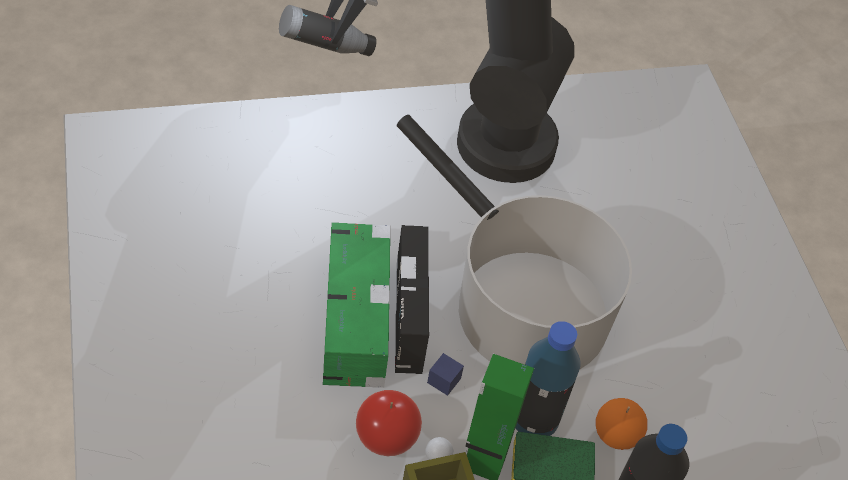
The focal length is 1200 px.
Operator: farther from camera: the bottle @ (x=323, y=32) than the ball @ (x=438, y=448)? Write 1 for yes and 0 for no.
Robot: 1
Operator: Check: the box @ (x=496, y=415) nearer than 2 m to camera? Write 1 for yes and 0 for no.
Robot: 1
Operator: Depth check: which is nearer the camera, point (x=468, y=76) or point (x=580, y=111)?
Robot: The closer one is point (x=580, y=111).
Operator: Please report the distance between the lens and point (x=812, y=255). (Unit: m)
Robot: Somewhere near 2.72 m.
